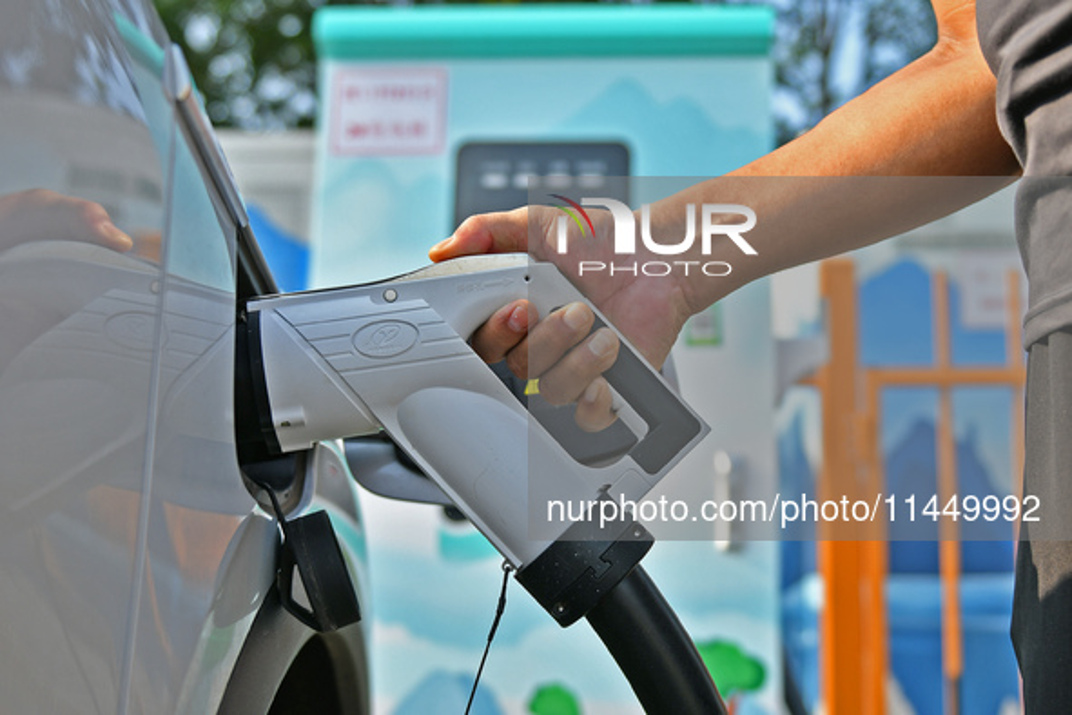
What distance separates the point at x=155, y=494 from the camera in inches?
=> 28.2
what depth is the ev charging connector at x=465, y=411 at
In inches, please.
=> 32.6
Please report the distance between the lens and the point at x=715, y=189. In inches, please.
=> 32.7
